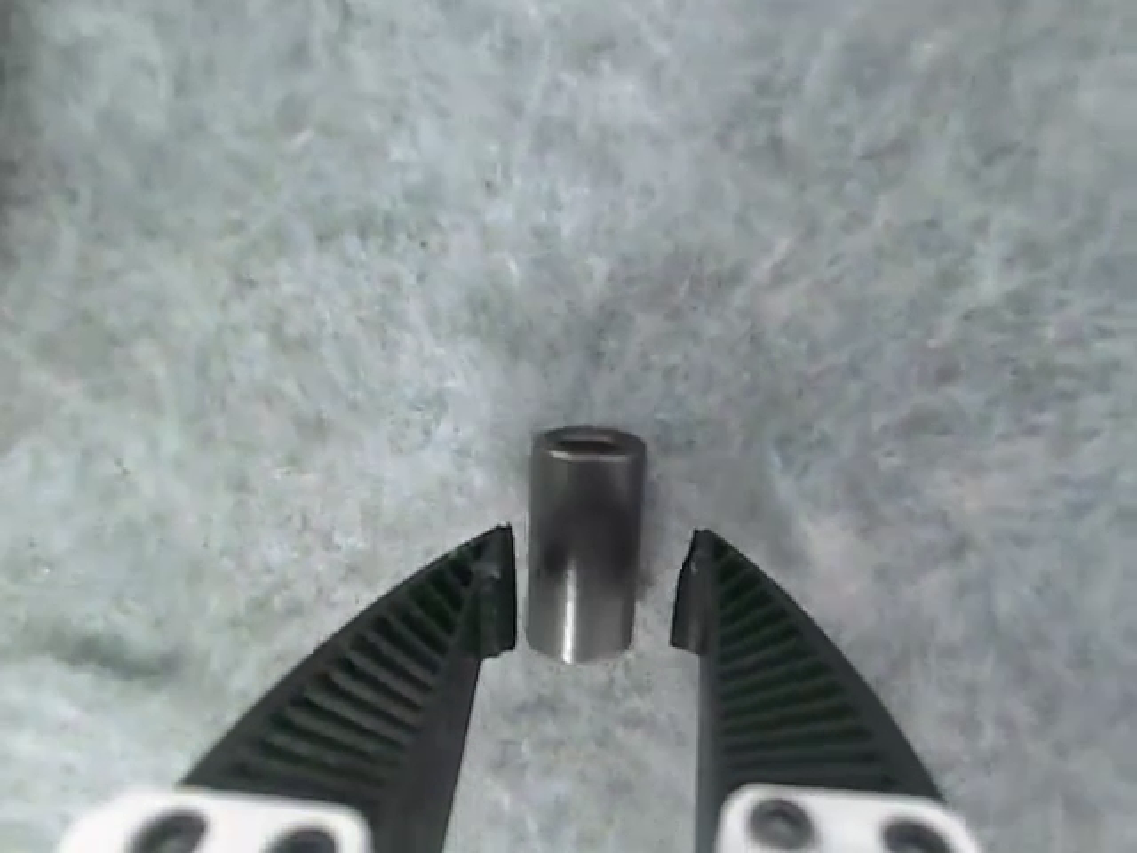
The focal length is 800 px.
I need the width of the dark metal tube sleeve. Use mm. I'd estimate 17 millimetres.
real length of the dark metal tube sleeve, in mm? Roughly 36 millimetres.
So how far away from us is the dark metal tube sleeve in this picture, in mm? Around 119 millimetres.
